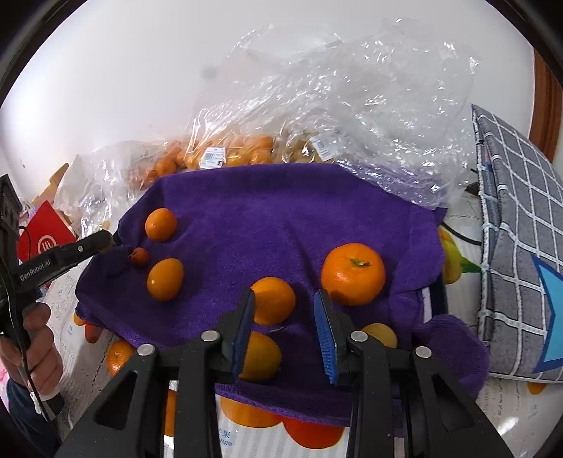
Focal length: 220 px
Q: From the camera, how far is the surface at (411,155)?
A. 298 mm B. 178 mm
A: B. 178 mm
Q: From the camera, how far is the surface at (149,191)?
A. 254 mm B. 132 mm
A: A. 254 mm
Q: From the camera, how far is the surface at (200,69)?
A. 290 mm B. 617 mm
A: A. 290 mm
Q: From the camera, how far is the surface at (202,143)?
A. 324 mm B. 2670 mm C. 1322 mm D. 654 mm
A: A. 324 mm
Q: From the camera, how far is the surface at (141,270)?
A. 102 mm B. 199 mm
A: B. 199 mm
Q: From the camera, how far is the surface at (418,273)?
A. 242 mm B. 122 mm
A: B. 122 mm
